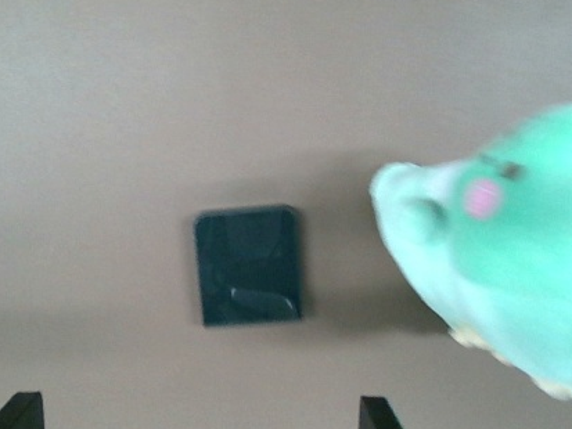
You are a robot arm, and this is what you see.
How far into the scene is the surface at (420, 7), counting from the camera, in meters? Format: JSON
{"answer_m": 0.364}

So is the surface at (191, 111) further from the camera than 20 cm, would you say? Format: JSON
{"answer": true}

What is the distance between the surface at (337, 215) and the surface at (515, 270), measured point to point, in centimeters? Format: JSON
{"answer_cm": 16.9}

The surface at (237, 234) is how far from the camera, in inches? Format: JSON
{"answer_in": 14.6}

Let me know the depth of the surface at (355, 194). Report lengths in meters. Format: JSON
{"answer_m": 0.383}

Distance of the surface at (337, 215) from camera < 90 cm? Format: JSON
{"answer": true}

